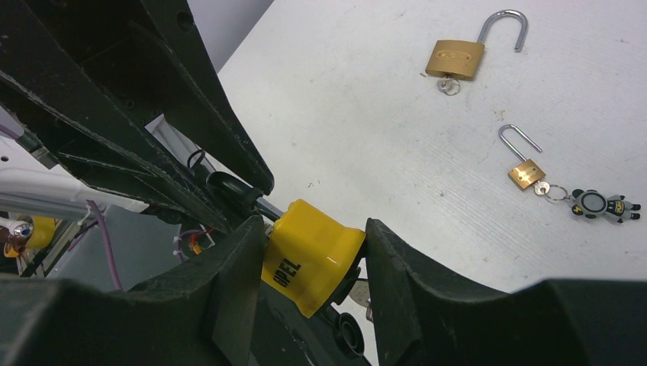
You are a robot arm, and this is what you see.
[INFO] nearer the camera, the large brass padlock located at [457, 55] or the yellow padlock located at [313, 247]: the yellow padlock
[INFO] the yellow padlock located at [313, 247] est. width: 33 mm
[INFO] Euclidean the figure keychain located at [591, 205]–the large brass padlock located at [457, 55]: 249 mm
